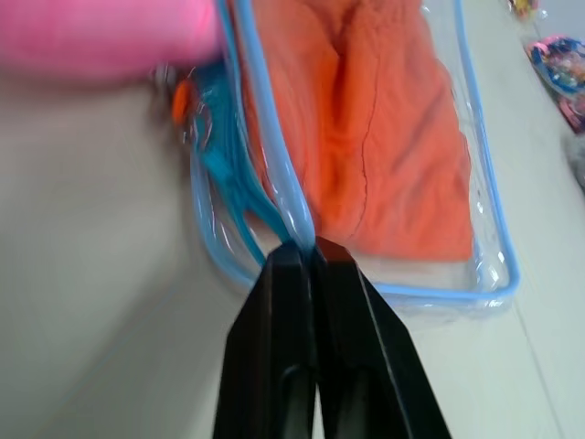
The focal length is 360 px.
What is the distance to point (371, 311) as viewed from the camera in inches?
2.63

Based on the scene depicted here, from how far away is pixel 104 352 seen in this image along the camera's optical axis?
9.3 centimetres

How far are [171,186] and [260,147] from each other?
39mm

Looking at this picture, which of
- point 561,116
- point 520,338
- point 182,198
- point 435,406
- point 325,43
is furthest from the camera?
point 561,116

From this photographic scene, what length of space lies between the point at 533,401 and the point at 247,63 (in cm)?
22.3

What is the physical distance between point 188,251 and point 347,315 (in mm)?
64

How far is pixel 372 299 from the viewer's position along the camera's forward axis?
7.0 cm

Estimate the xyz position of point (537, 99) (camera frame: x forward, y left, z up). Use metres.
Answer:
(0.441, -0.316, 0.153)

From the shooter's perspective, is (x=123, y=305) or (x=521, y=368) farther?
(x=521, y=368)

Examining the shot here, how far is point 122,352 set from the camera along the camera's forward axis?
95 millimetres

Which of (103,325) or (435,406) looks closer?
(435,406)

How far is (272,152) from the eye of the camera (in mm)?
91

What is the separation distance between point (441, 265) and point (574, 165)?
370mm

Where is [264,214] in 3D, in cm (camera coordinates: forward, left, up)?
(9.7, 0.6, 0.2)

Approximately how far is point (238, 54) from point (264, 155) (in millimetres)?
31

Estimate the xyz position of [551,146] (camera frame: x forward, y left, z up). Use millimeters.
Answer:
(395, -298, 83)

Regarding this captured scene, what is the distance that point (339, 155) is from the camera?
13.3 cm

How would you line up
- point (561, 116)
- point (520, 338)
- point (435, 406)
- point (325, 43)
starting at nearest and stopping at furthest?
1. point (435, 406)
2. point (325, 43)
3. point (520, 338)
4. point (561, 116)

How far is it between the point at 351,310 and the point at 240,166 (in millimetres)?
54

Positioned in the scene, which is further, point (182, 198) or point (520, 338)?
point (520, 338)

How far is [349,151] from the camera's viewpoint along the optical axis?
0.448ft

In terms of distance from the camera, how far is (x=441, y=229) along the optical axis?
0.565ft

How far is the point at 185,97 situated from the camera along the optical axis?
116 mm
